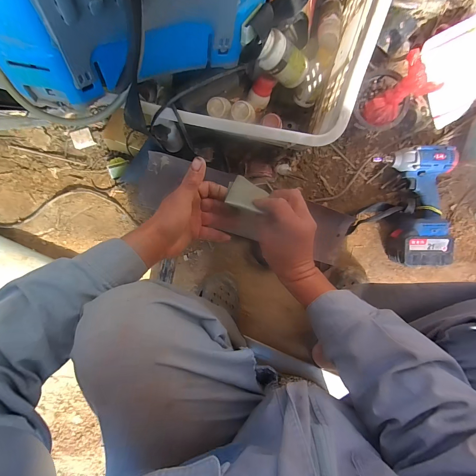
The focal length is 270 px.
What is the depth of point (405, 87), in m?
0.54
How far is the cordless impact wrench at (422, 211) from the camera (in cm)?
62.1
